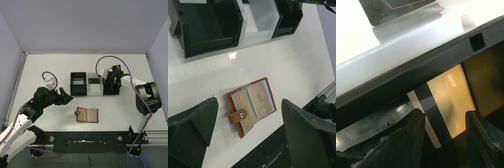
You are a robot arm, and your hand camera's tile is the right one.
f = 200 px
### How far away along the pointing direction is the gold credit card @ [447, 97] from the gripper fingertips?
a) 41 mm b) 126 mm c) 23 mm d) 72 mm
c

